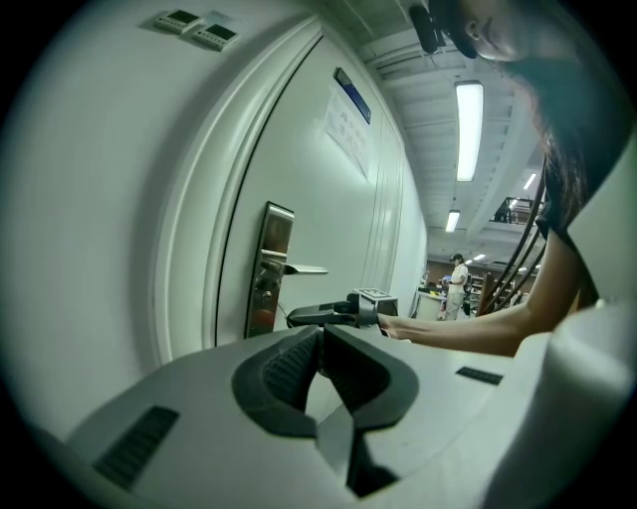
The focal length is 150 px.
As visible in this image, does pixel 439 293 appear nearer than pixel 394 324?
No

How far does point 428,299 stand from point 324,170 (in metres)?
3.012

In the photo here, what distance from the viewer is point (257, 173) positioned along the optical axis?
0.260m

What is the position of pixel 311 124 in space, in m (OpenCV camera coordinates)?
(-0.025, -0.350, 0.331)

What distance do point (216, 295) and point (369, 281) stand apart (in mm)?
659

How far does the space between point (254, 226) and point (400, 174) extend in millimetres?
1097

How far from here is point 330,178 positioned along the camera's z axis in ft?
1.365

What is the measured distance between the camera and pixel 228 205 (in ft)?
0.760

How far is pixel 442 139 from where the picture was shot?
1.075 metres

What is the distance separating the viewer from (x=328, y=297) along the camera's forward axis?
0.488 meters

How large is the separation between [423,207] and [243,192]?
295.6cm

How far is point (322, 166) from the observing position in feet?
1.266

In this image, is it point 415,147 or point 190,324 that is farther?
point 415,147

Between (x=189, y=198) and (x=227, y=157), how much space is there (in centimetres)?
9.6

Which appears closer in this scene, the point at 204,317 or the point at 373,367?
the point at 373,367

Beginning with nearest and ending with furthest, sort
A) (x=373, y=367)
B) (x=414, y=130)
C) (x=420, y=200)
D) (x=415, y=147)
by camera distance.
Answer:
(x=373, y=367) → (x=414, y=130) → (x=415, y=147) → (x=420, y=200)

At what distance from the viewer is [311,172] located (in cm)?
35.9

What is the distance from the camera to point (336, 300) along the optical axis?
527 mm

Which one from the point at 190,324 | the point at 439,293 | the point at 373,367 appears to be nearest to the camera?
the point at 373,367

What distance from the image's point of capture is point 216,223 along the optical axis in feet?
0.724

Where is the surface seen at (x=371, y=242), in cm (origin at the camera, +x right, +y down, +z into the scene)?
(24.1, -5.6, 68.1)

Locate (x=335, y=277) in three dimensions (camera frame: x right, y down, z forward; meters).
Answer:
(0.053, 0.081, 0.501)

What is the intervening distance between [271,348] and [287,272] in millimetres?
213
